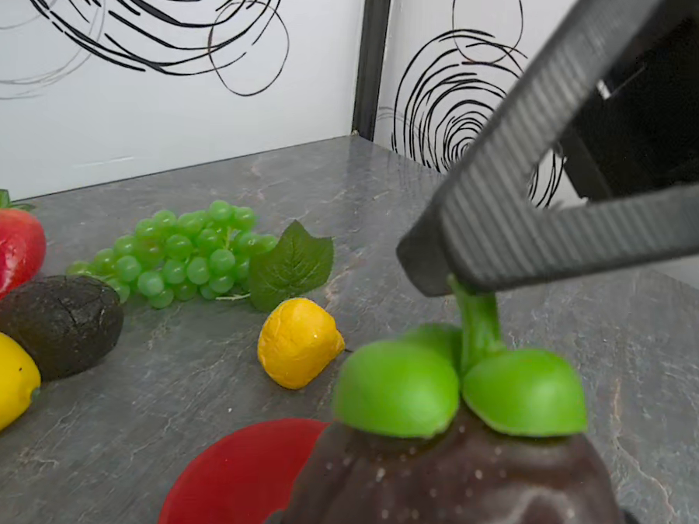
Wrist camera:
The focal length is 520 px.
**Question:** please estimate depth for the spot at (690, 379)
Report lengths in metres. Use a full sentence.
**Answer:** The spot at (690, 379) has a depth from the camera of 0.416 metres.

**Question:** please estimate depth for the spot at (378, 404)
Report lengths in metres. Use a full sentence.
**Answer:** The spot at (378, 404) has a depth from the camera of 0.079 metres.

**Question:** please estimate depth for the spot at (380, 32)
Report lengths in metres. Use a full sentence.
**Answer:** The spot at (380, 32) has a depth from the camera of 0.835 metres.

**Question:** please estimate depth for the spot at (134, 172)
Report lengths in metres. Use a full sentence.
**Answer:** The spot at (134, 172) has a depth from the camera of 0.687 metres.

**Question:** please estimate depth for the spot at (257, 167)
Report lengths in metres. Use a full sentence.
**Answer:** The spot at (257, 167) has a depth from the camera of 0.711 metres.

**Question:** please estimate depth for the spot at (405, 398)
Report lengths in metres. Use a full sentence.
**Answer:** The spot at (405, 398) has a depth from the camera of 0.078 metres.

